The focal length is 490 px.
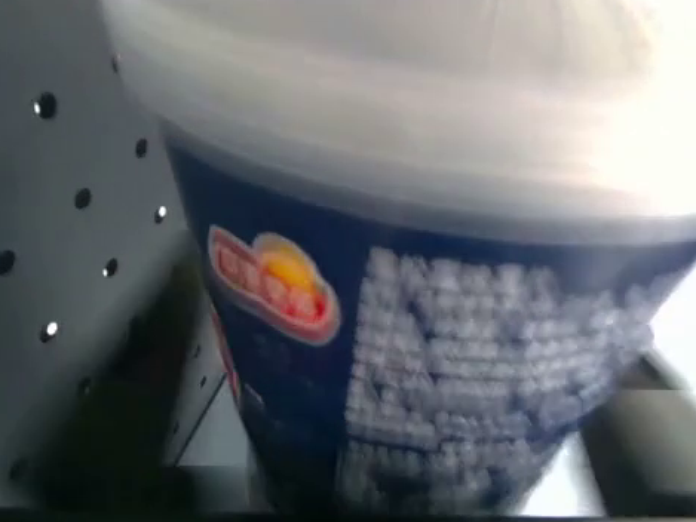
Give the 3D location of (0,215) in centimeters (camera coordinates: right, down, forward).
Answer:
(-6.8, -0.9, 9.1)

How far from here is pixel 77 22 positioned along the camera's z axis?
96mm

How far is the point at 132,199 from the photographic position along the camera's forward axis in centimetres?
12.9

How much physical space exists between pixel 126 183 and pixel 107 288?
0.096 feet

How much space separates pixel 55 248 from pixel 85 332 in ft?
0.093

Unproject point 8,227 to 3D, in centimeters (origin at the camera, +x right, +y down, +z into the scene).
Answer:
(-6.8, -0.7, 9.3)

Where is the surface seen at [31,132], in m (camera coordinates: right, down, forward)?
(-0.063, -0.026, 0.093)

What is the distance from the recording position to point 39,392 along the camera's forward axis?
113 millimetres

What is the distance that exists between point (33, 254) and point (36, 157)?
0.068 ft

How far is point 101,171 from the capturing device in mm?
115

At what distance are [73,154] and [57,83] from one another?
1.6 cm

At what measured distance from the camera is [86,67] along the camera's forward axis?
10.2cm

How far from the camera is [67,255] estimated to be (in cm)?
11.1

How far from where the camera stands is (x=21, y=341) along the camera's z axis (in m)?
0.104

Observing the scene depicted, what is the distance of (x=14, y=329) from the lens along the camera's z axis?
3.97 inches

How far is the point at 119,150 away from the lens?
0.119 meters

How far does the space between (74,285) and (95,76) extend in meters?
0.050
